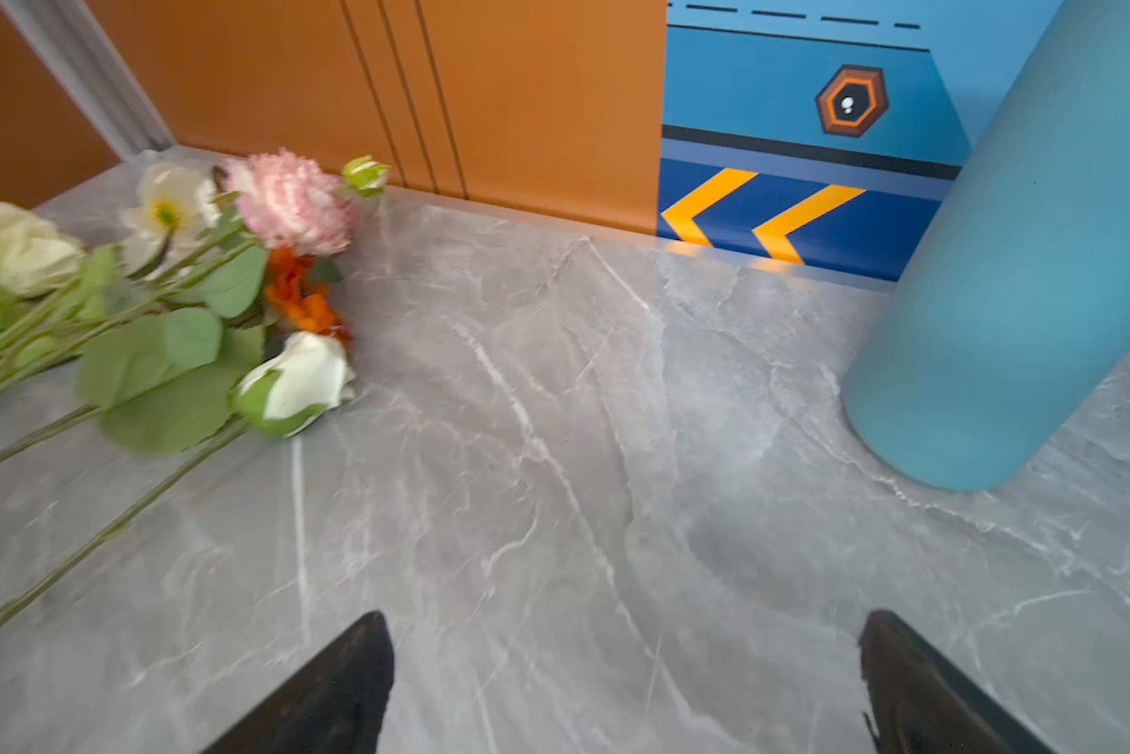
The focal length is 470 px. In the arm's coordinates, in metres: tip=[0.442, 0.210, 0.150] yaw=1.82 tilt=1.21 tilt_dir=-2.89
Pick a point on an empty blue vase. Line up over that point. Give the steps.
Empty blue vase: at (1064, 247)
Spot straight below the gripper: (624, 733)
Gap right in the picture ≈ 0.158 m
Gap up in the picture ≈ 0.115 m
Picture right, in the arm's axes = (cos(yaw), sin(yaw)) = (cos(1.82), sin(1.82)) = (-0.247, 0.969)
Picture up, in the arm's axes = (-sin(yaw), cos(yaw)) = (-0.969, -0.247)
Move = gap right * picture right + gap up * picture up = 0.158 * (-0.247, 0.969) + 0.115 * (-0.969, -0.247) = (-0.150, 0.125) m
Target = tip + move = (0.442, 0.210) + (-0.150, 0.125) = (0.292, 0.335) m
Distance to move = sqrt((-0.150)^2 + 0.125^2) = 0.195 m
Lined up before moving (within 0.02 m)? 0.195 >= 0.02, so no
